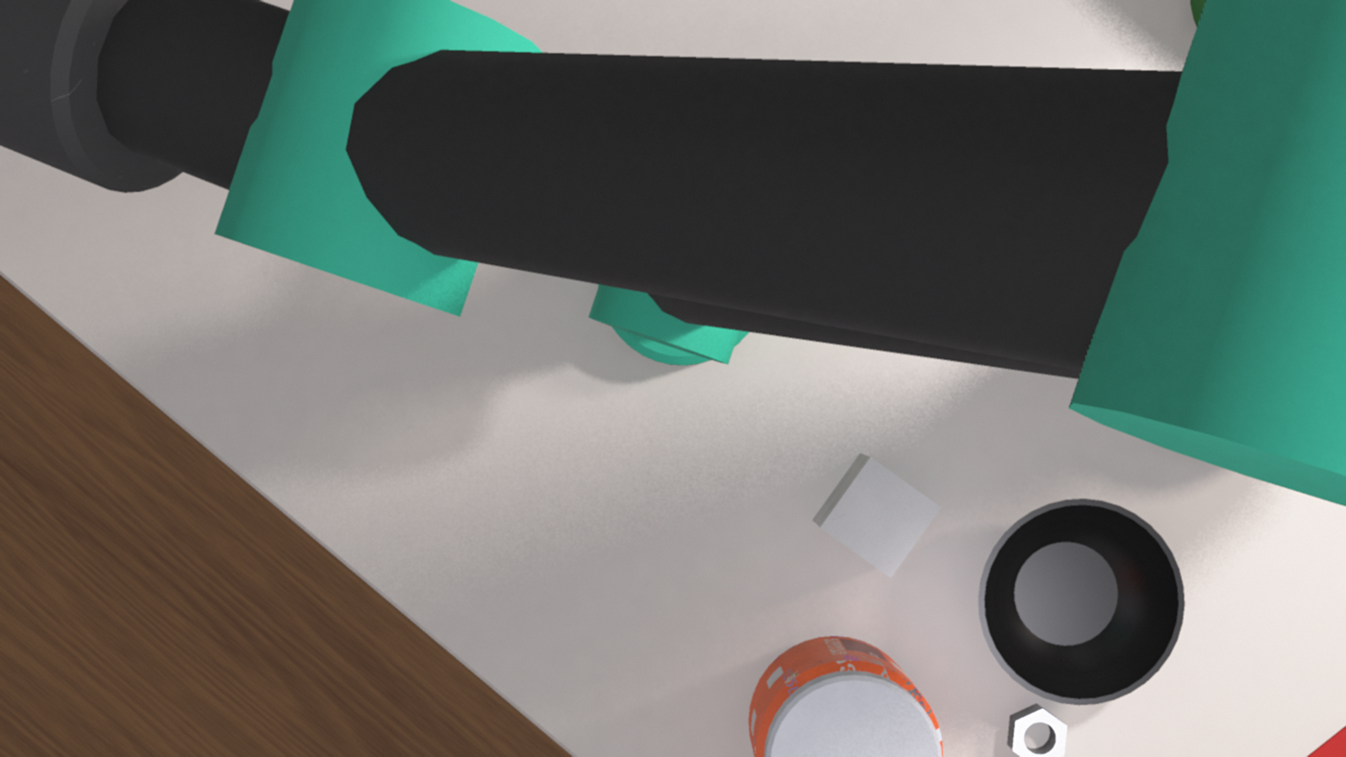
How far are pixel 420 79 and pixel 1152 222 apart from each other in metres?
0.182

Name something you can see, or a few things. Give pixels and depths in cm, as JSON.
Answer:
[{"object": "cube", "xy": [876, 514], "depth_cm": 74.0}]

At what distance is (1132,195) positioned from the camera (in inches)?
8.59

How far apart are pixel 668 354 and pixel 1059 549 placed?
22.1cm

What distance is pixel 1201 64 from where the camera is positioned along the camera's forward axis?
215 mm

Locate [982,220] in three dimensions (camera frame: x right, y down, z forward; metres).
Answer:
(0.047, -0.024, 0.234)

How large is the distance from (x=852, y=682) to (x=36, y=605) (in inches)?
45.94

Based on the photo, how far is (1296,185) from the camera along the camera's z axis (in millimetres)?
195

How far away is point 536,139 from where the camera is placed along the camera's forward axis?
30.7cm

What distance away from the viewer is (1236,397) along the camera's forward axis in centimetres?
19.4

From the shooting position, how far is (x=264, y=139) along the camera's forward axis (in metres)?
0.360

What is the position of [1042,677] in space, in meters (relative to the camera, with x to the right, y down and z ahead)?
(0.182, 0.147, 0.760)

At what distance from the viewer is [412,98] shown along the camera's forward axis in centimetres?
33.8

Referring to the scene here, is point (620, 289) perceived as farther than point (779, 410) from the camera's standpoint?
No

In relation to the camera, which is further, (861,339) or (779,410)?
(779,410)

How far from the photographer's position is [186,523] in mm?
1588

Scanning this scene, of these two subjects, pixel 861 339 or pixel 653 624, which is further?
pixel 653 624

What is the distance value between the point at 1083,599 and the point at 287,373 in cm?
41.7
